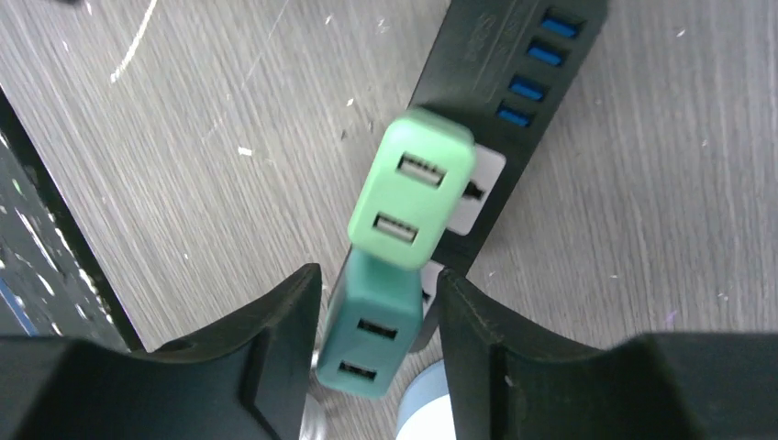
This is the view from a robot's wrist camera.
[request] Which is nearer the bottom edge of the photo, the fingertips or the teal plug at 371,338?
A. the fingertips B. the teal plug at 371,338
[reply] B.
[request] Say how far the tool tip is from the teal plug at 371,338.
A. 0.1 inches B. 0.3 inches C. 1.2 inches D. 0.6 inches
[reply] C.
